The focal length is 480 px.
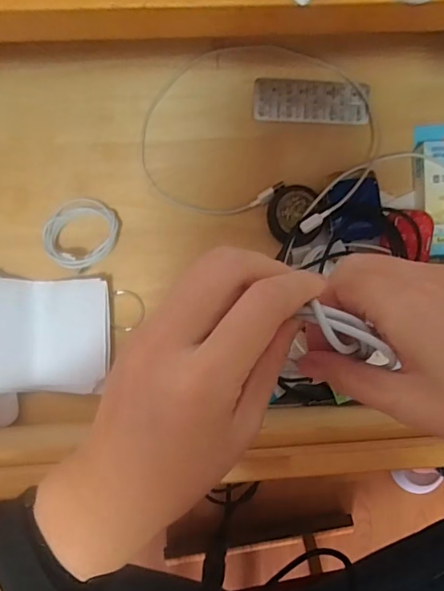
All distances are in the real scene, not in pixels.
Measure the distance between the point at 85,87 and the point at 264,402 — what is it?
0.412m

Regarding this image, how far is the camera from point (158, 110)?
520 mm

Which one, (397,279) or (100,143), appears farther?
(100,143)

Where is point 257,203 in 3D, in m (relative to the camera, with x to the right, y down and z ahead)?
(0.037, -0.082, 0.499)

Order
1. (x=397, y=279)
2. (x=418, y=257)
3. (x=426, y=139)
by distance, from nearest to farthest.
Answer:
(x=397, y=279), (x=418, y=257), (x=426, y=139)

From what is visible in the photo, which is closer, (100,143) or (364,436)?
(364,436)

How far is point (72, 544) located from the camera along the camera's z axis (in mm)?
200

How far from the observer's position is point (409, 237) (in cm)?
46.0

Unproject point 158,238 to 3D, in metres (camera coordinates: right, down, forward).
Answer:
(-0.060, -0.048, 0.503)

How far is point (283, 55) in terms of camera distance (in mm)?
525

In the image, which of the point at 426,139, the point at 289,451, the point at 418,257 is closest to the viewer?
the point at 289,451

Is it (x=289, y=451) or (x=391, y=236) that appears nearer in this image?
(x=289, y=451)

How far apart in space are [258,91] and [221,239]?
0.471 feet

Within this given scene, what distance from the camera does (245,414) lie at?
0.210m

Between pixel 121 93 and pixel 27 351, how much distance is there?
0.862ft

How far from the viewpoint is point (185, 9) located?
0.318m

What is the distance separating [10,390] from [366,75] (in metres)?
0.469

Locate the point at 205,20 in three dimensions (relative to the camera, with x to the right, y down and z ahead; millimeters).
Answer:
(-7, -153, 326)

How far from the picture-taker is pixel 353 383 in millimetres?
234

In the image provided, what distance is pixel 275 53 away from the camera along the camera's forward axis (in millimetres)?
524

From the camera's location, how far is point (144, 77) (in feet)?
1.716

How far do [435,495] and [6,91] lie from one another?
778mm

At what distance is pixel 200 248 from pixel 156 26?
206mm
